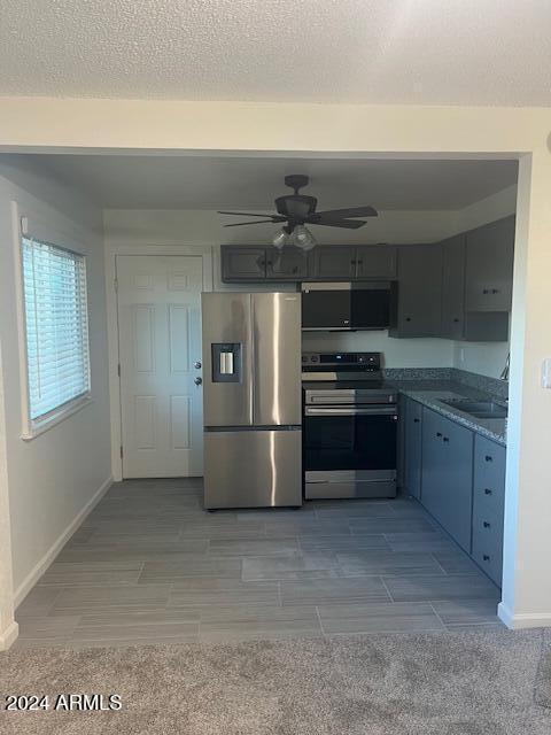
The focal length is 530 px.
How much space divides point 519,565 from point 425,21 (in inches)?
89.7

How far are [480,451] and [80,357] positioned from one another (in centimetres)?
284

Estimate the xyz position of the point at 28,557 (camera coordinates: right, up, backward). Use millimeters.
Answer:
(-1363, -1046, -2926)

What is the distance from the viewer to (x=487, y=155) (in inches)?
93.4

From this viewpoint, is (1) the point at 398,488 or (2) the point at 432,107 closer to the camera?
(2) the point at 432,107

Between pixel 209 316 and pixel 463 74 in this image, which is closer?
pixel 463 74

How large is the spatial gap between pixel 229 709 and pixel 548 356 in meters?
1.99

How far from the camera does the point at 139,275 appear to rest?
15.4 ft

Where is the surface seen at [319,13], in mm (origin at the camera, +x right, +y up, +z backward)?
(129, 1036, -1554)

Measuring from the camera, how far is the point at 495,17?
61.6 inches

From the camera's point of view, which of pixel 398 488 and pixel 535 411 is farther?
pixel 398 488

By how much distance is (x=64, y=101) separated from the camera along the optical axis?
2.16 meters

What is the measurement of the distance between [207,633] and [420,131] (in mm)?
2473

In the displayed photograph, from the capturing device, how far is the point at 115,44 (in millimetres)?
1731

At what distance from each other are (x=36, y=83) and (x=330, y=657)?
2.63m

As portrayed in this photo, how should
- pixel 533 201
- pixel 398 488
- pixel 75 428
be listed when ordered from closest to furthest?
pixel 533 201
pixel 75 428
pixel 398 488

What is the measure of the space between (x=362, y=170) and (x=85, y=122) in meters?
1.76

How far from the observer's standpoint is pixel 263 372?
4000mm

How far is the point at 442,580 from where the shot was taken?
299 cm

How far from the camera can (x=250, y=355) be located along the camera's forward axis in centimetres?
397

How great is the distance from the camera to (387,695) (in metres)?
2.09

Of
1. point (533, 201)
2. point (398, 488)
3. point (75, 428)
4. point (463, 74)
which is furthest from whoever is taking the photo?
point (398, 488)

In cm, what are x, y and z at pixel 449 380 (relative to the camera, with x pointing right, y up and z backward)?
(158, -12, -484)
